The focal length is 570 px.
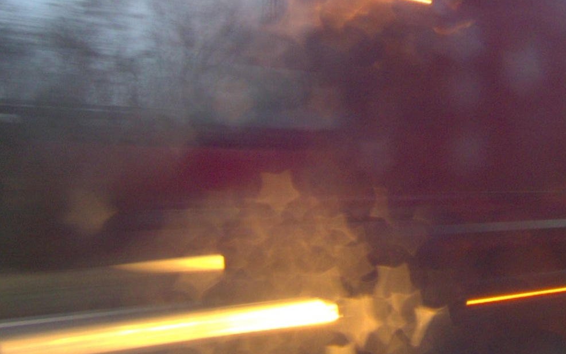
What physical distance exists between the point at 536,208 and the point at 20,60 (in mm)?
10395

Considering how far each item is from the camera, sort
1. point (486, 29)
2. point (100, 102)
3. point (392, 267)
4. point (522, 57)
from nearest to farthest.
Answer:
point (392, 267) → point (486, 29) → point (522, 57) → point (100, 102)

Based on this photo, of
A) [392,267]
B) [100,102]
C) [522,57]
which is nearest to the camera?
[392,267]

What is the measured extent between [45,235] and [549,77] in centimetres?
1072

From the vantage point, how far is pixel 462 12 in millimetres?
3756

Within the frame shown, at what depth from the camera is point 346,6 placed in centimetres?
415

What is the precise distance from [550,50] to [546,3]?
350 mm

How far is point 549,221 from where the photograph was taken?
4.13m

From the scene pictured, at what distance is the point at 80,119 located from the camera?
11889 mm

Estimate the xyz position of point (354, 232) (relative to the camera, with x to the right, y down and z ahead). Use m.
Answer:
(0.46, 0.34, 3.59)

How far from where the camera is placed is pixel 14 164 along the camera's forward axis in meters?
10.9

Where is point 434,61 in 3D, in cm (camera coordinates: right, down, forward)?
(99, -72, 363)

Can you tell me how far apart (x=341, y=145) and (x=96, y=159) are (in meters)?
8.29

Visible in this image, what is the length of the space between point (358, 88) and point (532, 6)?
6.53 ft

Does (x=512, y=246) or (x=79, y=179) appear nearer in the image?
(x=512, y=246)

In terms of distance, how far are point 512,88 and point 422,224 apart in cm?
123

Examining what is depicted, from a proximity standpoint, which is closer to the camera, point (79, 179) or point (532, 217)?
point (532, 217)

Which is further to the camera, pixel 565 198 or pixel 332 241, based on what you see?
pixel 565 198

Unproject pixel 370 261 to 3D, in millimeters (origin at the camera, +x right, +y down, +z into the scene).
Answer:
(551, 507, 3524)

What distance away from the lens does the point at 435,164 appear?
361cm

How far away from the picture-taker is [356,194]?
3.64 meters

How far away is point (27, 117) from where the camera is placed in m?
10.4

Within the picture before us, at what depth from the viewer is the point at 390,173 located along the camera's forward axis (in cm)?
347
